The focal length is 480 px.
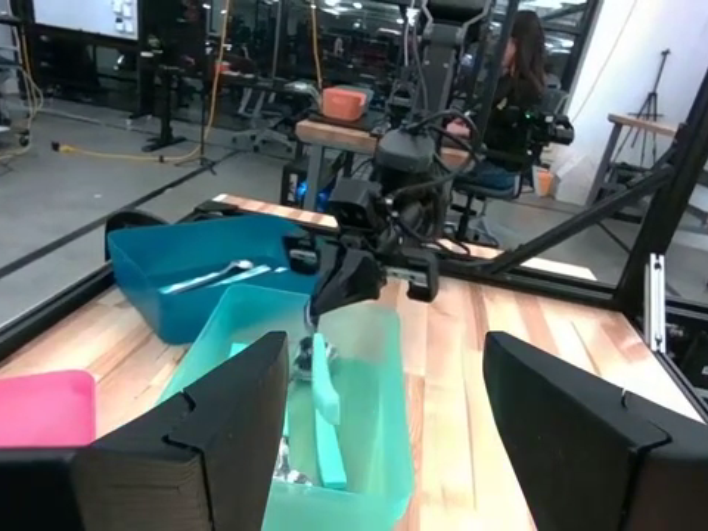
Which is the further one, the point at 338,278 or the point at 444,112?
the point at 444,112

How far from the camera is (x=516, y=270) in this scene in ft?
2.692

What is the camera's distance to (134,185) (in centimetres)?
334.7

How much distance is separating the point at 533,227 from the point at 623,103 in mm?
1742

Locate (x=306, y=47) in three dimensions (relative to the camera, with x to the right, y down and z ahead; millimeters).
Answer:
(-433, -1948, 4275)

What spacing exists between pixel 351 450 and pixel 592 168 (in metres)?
4.792

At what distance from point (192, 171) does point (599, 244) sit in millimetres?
3177

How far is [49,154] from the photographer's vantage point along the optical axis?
12.119ft

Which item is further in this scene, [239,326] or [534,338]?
[534,338]

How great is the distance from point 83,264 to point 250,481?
99.31 inches

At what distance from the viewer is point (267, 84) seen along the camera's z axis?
3593 millimetres

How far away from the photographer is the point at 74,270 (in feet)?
7.152

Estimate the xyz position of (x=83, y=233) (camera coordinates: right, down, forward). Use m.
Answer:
(-1.471, -0.172, 2.549)

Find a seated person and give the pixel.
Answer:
(514,74)

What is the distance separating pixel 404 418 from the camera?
0.359 metres

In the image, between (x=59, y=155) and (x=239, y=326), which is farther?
(x=59, y=155)

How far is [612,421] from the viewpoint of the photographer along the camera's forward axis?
0.066 meters

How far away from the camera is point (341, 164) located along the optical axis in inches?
114.00
